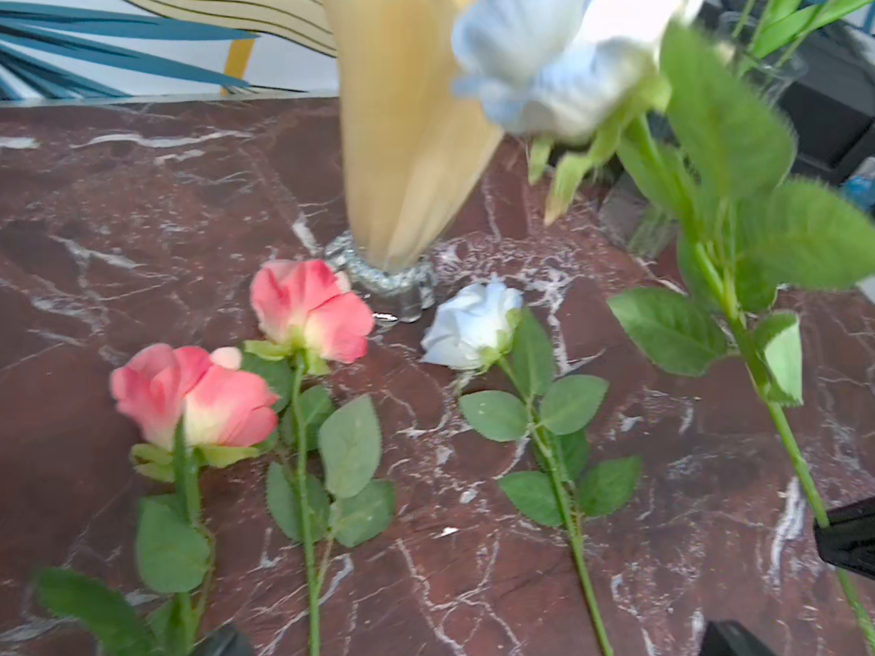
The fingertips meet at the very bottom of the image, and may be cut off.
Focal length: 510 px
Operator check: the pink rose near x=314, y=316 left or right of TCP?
Left
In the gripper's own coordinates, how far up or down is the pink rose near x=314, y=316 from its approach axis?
Down 0.038 m
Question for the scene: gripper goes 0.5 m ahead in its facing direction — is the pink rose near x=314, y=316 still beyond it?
No
